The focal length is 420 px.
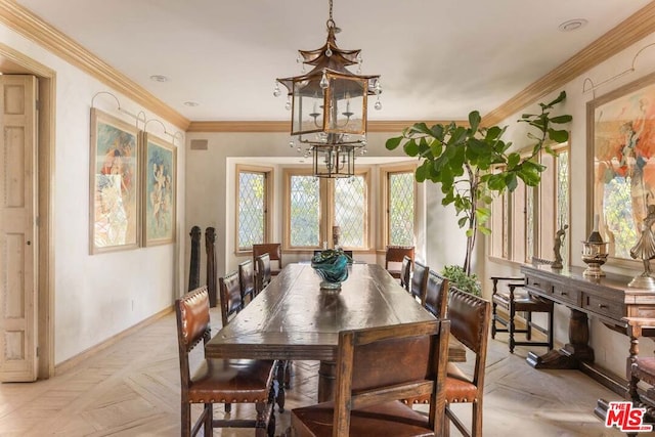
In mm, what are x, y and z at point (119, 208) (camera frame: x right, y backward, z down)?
(-2139, -4312, -105)

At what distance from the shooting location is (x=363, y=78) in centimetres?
221

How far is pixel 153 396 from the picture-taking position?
9.78 ft

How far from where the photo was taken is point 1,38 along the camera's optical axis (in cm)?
280

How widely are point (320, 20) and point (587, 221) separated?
8.97 feet

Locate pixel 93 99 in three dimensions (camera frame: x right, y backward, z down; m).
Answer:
(-2.15, -3.86, -1.09)

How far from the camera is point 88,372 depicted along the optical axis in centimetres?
345

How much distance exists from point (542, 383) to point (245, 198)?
15.8 feet

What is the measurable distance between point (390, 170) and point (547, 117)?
10.1 ft

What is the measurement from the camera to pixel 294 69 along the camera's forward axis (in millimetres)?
3990

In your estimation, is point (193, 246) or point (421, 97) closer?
point (421, 97)

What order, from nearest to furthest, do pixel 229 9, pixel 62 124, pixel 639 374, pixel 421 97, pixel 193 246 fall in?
pixel 639 374
pixel 229 9
pixel 62 124
pixel 421 97
pixel 193 246

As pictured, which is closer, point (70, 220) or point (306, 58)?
point (306, 58)

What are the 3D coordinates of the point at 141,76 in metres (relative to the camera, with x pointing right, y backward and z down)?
(-1.86, -4.21, -1.43)

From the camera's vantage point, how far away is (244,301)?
2.98 meters

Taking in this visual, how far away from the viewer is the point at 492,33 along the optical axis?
3.18m

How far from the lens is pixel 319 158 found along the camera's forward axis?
239 inches

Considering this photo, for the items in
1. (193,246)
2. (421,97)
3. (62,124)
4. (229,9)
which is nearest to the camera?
(229,9)

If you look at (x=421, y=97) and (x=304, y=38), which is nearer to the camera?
(x=304, y=38)

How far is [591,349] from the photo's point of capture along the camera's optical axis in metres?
3.54

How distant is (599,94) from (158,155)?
15.4ft

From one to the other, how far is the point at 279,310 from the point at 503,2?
240 centimetres

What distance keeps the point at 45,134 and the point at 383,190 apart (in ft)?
15.8
